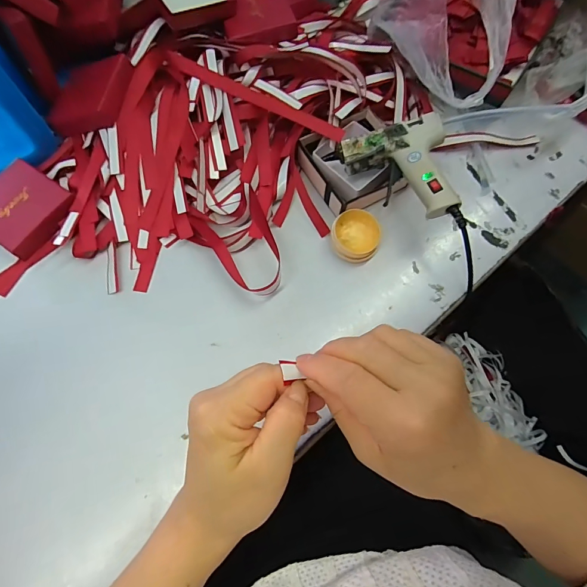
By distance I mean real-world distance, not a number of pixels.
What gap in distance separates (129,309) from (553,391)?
0.856 meters

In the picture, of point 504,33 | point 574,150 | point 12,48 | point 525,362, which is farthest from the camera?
point 525,362

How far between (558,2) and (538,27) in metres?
0.053

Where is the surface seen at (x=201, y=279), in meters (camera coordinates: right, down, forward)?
(-0.102, -0.015, 0.395)

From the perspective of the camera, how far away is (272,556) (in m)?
0.417

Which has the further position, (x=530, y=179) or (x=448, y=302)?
(x=530, y=179)

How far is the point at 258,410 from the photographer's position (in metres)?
0.186

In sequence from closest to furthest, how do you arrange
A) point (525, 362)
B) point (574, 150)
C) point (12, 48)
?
point (12, 48) → point (574, 150) → point (525, 362)

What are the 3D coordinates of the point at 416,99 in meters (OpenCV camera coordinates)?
(0.161, -0.254, 0.474)

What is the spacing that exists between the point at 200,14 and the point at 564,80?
1.523 feet

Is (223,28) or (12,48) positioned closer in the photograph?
(12,48)

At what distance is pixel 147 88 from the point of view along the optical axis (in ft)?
1.395

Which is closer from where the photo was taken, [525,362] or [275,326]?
[275,326]

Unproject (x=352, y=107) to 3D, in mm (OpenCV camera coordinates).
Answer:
(71, -224, 432)

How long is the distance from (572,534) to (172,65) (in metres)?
0.565

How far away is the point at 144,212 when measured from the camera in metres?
0.410

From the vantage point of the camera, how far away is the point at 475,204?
0.439 m

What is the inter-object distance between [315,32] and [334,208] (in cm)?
26.8

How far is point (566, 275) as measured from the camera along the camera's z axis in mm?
935

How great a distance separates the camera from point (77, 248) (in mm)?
391

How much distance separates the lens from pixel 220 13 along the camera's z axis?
0.455 metres

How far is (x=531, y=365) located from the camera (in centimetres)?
80.2

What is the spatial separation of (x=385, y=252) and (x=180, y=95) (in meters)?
0.298
